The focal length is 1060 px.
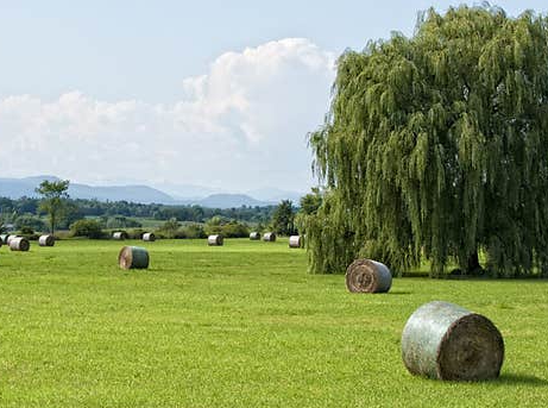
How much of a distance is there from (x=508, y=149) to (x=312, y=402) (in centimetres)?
2971

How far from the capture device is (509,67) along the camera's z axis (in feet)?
138

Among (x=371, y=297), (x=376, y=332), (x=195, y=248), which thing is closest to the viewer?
(x=376, y=332)

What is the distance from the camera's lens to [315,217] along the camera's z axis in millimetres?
43871

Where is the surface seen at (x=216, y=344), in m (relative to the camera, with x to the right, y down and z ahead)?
(-1.00, 2.47, 18.51)

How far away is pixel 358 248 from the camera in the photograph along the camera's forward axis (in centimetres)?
4243

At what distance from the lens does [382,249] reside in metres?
41.3

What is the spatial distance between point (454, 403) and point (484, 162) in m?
27.5

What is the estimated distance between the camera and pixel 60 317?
23.2m

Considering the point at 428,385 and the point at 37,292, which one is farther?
the point at 37,292

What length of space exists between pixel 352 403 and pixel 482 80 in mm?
30972

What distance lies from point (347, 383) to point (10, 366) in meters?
5.04

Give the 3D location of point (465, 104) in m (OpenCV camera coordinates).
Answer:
(7.35, -3.84, 41.34)

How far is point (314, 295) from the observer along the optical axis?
31.0 meters

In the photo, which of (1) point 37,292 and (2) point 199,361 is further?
(1) point 37,292

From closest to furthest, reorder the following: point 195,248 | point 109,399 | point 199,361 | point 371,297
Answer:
point 109,399 < point 199,361 < point 371,297 < point 195,248

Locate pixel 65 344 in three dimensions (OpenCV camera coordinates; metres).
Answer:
(-3.64, 2.46, 18.25)

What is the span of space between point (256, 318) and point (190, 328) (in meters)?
2.90

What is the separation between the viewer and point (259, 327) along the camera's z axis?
70.6 ft

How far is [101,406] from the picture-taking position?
12446mm

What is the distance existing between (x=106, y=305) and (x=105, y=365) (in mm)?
10894

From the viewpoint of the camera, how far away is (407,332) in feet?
50.7

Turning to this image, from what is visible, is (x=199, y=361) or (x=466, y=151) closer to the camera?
(x=199, y=361)
